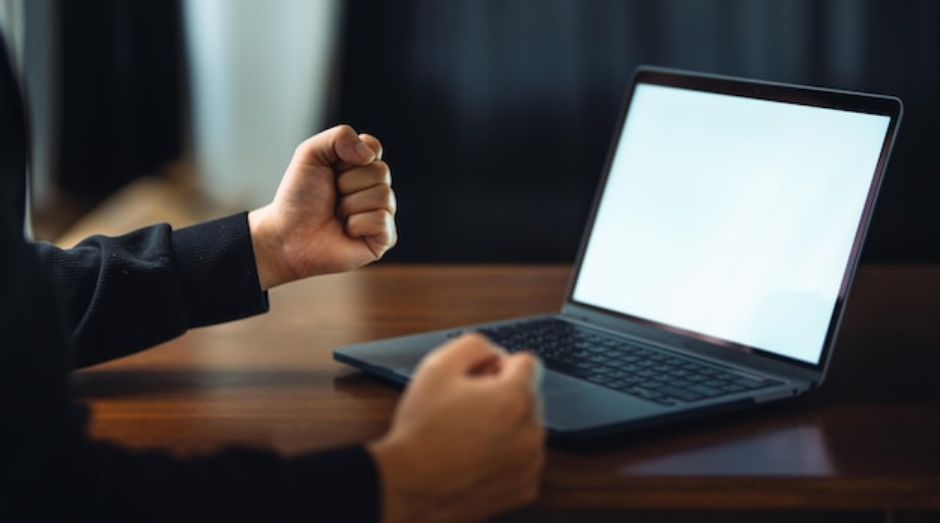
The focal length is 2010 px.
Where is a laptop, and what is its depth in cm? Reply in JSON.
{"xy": [698, 256], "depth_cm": 151.4}
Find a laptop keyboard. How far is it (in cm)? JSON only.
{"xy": [622, 364], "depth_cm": 142.1}
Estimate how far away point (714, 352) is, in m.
1.454
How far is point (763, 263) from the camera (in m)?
1.460
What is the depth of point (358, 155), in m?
1.550
